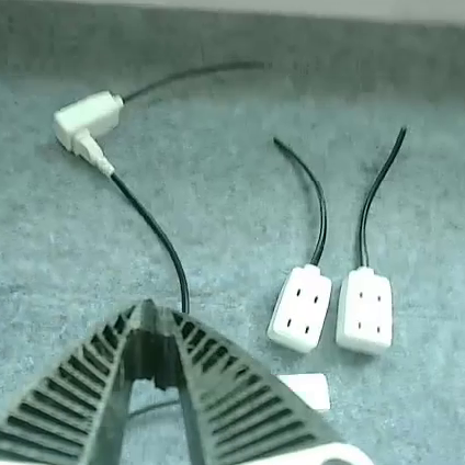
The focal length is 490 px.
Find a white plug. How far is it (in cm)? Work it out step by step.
Position in the image: (298, 317)
Endpoints: (289, 347), (315, 265)
Span in the image = √((315 − 289)² + (347 − 265)²) = 86 px
Actual span ≈ 5.8 cm
Depth = focal length × actual span ÷ span in the image = 490 × 5.8 ÷ 86 = 33.0 cm
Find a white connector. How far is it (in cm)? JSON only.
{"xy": [89, 117], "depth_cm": 37.1}
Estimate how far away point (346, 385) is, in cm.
31.5
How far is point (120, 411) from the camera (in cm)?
9.9
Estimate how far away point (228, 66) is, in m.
0.440
